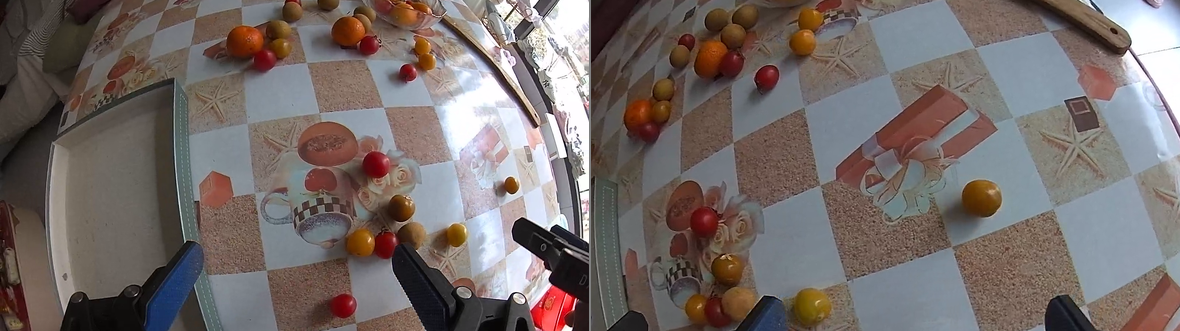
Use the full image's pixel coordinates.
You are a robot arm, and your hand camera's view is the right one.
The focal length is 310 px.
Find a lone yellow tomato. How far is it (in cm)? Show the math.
Pixel: (981, 198)
Edges: (961, 198), (1002, 198)
Span in the image = 1002 − 961 = 41 px
Real span ≈ 2.3 cm
Distance = focal length × real span / span in the image = 310 × 2.3 / 41 = 17.4 cm
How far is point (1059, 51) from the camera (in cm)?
19.2
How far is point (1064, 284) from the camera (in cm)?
16.4
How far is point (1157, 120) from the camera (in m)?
0.171
